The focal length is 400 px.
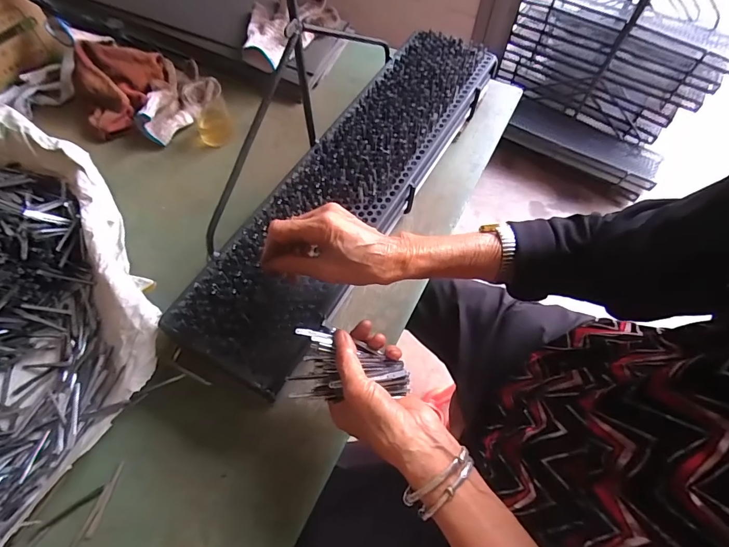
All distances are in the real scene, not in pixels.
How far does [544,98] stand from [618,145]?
0.293 metres

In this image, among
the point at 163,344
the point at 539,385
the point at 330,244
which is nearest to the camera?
the point at 330,244

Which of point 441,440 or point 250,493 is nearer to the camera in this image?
point 441,440

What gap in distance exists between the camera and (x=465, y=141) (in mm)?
627

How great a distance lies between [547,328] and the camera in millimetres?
492

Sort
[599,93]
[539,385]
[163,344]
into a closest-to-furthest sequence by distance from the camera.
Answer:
[539,385], [163,344], [599,93]

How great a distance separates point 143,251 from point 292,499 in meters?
0.364

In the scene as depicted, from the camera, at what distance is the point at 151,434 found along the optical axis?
42.2 centimetres

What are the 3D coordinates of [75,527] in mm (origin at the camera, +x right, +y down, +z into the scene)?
(-282, 248, 386)

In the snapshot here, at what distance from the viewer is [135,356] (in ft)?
1.397

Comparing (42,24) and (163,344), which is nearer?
(163,344)

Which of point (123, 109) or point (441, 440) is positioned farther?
point (123, 109)

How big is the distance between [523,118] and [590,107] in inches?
8.31

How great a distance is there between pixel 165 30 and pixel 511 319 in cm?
76.5

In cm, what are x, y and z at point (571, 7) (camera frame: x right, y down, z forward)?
(62.8, -80.9, 120.2)

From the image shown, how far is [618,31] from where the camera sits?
3.836 feet

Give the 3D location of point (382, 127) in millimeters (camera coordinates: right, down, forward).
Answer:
(23, -193, 523)

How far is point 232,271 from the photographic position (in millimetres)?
429

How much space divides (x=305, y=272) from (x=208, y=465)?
0.753 ft

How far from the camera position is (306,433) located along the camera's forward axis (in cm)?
42.7

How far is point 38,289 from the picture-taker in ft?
1.598

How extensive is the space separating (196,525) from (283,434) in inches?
4.46

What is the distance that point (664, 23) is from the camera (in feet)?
3.653
